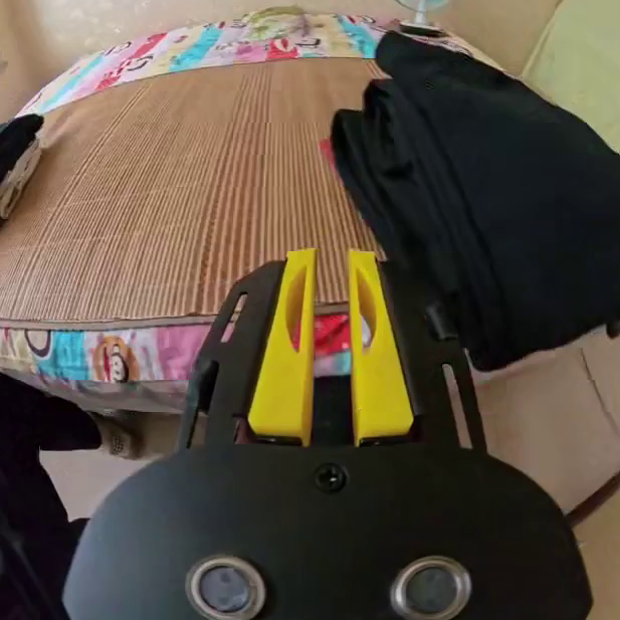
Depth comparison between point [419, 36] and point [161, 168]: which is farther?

point [419, 36]

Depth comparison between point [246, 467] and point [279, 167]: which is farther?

point [279, 167]

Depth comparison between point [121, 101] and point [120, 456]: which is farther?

point [120, 456]

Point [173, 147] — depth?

approx. 17.0 inches

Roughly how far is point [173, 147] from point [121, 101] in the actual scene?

approx. 15.6 inches

